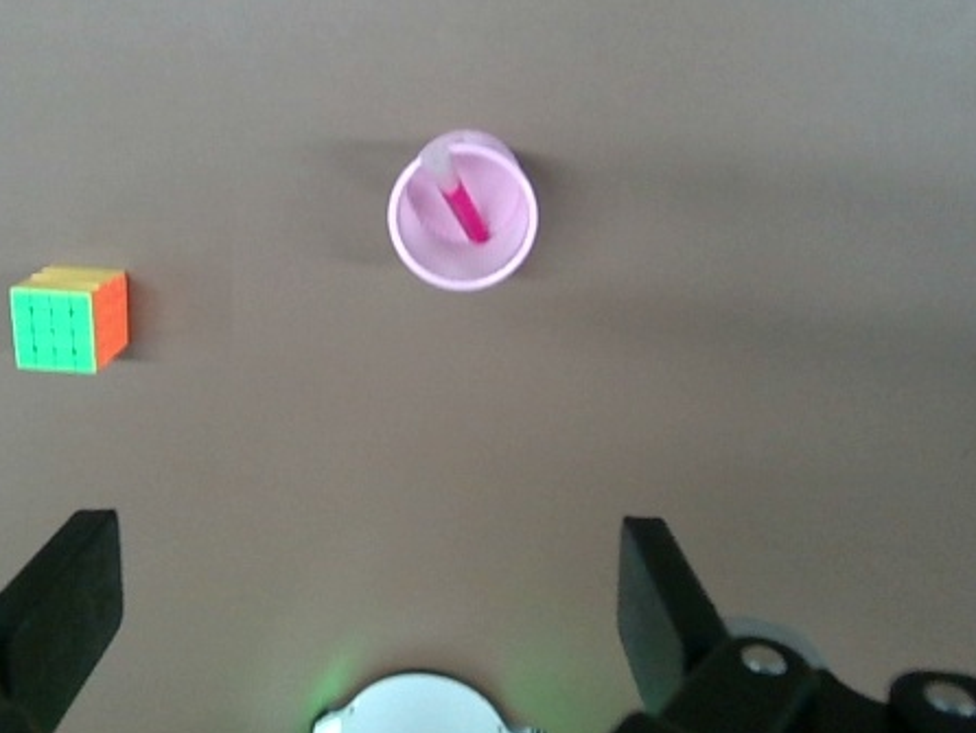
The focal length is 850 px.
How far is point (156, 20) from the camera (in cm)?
59.5
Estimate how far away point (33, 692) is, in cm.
11.9
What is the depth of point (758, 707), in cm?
9.6
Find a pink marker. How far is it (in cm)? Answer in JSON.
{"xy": [434, 156], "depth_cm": 49.6}
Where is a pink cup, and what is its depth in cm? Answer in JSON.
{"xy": [434, 248], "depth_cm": 57.7}
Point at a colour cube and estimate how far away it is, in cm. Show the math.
Location: (64, 309)
Edges: (12, 319), (128, 319)
Apparent size = 128 - 12 = 116 px
Physical size ≈ 8.0 cm
Depth = focal length * physical size / apparent size = 850 * 8.0 / 116 = 58.6 cm
